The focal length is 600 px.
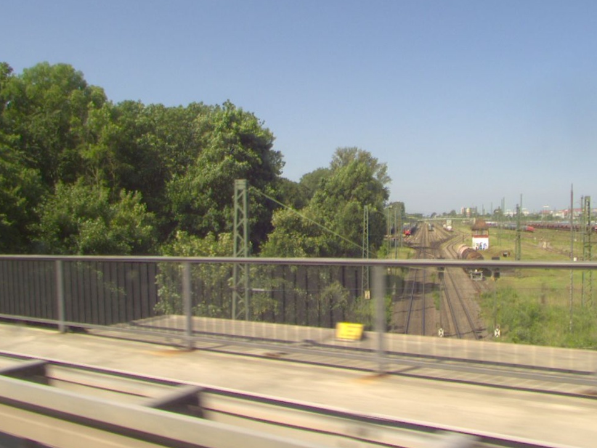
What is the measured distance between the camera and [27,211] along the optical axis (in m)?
34.5

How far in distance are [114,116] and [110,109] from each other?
6.54m

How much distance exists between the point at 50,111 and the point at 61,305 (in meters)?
50.4

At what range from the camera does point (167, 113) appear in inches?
2530

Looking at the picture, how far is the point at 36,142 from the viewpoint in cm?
5346

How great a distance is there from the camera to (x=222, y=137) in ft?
197

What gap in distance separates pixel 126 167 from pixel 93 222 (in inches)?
794

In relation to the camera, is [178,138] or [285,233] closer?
[285,233]

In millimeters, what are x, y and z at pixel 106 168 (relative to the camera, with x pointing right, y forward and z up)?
(-18032, 57540, 4961)

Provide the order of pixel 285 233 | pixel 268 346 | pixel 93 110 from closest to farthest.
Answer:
1. pixel 268 346
2. pixel 285 233
3. pixel 93 110

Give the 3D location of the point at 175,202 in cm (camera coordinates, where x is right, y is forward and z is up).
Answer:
(-1194, 5908, 197)

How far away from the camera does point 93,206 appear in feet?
134

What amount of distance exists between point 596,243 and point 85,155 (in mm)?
47374

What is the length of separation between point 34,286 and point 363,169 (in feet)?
223

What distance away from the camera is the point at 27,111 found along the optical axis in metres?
59.4

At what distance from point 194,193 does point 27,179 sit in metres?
20.1

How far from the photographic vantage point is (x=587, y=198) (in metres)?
57.2

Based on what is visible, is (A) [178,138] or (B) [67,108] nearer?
(B) [67,108]

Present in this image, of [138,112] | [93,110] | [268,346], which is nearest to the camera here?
[268,346]

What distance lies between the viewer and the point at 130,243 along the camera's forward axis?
1702 inches

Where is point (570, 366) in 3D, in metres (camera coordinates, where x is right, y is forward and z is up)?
(16.23, 35.40, -8.19)

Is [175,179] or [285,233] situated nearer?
[285,233]

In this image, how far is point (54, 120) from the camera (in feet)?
173
